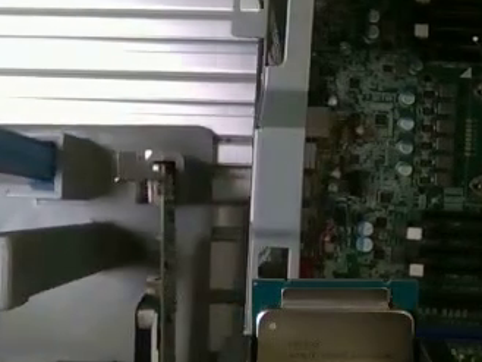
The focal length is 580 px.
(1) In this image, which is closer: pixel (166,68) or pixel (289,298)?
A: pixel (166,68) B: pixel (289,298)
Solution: B
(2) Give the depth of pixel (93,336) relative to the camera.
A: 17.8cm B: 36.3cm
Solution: B
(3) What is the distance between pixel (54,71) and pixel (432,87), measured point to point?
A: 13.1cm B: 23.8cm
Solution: B
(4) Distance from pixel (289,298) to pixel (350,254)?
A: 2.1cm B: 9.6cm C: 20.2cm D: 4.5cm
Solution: C
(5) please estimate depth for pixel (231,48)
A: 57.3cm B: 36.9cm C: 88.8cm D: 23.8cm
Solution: B
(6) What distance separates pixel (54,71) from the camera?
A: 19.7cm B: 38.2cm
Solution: B
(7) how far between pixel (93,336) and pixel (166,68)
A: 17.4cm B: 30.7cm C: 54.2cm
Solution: A
